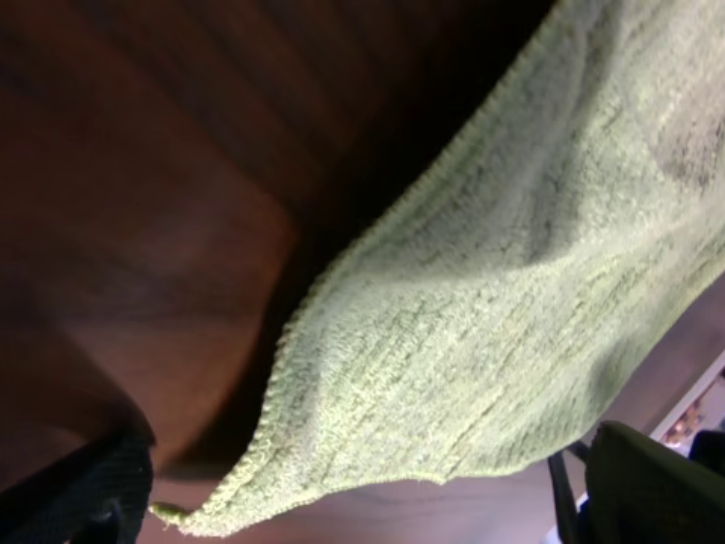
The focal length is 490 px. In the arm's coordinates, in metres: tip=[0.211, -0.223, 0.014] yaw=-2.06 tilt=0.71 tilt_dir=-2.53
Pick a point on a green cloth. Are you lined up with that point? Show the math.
Green cloth: pixel (642, 148)
Spot straight below the gripper: (310, 392)
Error right in the image ~ 0.113 m
Error up in the image ~ 0.020 m
Image right, in the arm's axes = (cos(yaw), sin(yaw)) = (cos(-2.06), sin(-2.06)) = (-0.470, -0.883)
Image up, in the arm's axes = (-sin(yaw), cos(yaw)) = (0.883, -0.470)
Move = error right * image right + error up * image up = 0.113 * (-0.470, -0.883) + 0.020 * (0.883, -0.470) = (-0.035, -0.109) m
Goal = tip + move = (0.211, -0.223) + (-0.035, -0.109) = (0.176, -0.332) m
Distance to move = sqrt((-0.035)**2 + (-0.109)**2) = 0.114 m
Lined up (within 0.02 m)? 0.114 >= 0.02, so no
